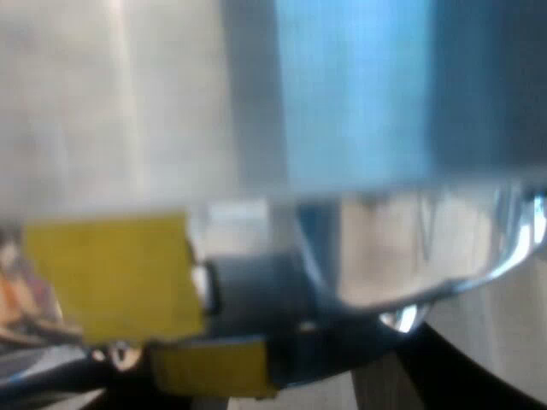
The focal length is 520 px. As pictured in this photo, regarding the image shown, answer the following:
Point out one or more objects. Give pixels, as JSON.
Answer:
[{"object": "yellow block", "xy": [111, 273]}, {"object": "yellow strip", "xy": [214, 367]}]

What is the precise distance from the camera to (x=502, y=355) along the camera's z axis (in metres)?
0.42
